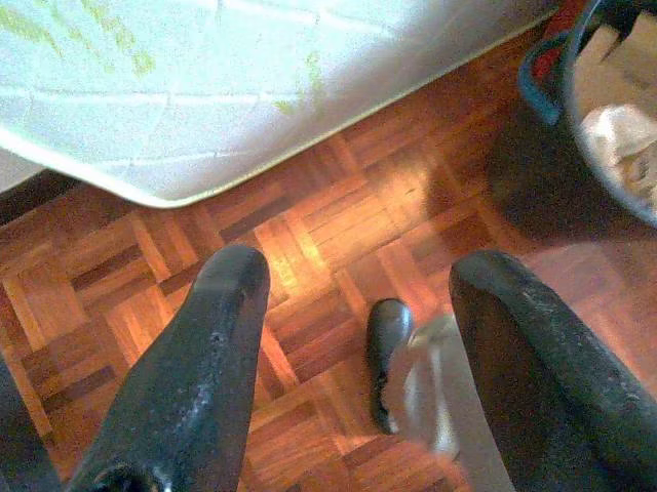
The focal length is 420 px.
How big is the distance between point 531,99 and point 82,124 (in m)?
0.412

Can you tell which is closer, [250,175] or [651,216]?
[651,216]

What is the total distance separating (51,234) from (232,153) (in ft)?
1.258

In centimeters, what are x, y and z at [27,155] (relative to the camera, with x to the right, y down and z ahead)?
(-25.5, -7.9, 34.2)

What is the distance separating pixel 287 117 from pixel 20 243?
1.699 ft

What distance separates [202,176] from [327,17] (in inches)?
10.99

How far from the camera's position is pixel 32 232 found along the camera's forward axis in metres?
0.680

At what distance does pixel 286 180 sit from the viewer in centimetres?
67.0

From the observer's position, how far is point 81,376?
25.70 inches

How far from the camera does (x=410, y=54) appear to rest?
20.47 inches

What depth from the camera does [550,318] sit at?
0.224 feet

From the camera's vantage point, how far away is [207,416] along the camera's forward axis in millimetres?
57

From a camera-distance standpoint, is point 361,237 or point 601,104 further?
point 361,237

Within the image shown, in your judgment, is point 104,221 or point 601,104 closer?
point 601,104

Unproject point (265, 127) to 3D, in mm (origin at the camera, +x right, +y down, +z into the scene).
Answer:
(-81, -149, 505)

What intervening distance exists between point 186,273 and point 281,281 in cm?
15.5

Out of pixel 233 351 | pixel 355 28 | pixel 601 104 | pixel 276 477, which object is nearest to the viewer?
pixel 233 351

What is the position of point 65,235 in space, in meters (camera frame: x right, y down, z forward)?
(-0.441, -0.022, 0.679)

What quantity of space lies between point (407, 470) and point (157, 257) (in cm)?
51.6

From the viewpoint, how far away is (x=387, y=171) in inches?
26.35

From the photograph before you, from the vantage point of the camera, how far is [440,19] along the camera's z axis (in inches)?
18.53

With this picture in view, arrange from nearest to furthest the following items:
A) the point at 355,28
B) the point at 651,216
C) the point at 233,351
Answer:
the point at 233,351, the point at 651,216, the point at 355,28

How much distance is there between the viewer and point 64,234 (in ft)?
2.229
